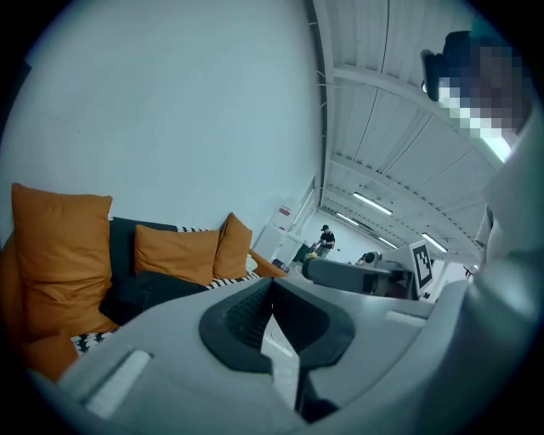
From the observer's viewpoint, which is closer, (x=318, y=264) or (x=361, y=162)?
(x=318, y=264)

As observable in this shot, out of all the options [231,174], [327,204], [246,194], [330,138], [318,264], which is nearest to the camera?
[318,264]

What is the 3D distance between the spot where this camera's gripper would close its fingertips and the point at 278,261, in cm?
253.2

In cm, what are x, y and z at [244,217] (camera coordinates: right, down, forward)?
(-28.6, 2.7, 131.7)

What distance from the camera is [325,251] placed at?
379.9cm

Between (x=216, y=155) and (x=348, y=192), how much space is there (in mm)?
4375

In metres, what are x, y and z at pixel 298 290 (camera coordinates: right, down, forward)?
(0.019, 0.054, 0.082)

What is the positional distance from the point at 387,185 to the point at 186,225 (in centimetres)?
338.8

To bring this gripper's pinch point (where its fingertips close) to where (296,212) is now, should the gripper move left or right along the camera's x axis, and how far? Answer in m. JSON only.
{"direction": "right", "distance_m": 0.345}

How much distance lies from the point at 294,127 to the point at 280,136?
290 millimetres

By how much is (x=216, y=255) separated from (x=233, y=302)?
0.965m

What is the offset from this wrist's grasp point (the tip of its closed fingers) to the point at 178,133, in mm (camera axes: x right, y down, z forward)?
(-462, -446, 365)

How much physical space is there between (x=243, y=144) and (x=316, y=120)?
152.4 centimetres

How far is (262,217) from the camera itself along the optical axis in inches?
65.77

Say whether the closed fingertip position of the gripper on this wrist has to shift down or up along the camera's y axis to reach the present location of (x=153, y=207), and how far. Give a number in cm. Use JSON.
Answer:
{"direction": "up", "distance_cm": 8.9}

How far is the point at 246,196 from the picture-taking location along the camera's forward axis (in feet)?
3.952

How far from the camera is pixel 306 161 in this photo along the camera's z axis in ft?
6.864

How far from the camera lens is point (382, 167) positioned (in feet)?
6.649

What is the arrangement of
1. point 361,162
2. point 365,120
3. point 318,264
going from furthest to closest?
point 361,162
point 365,120
point 318,264

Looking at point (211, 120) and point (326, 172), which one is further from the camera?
point (326, 172)

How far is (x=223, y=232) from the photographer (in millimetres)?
1011

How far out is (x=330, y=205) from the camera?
215.07 inches

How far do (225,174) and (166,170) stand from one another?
41.1 cm

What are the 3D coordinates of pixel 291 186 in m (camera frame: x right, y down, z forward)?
(0.317, -0.460, 2.043)

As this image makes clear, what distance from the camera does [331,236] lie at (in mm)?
3668

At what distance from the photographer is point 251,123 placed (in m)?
0.815
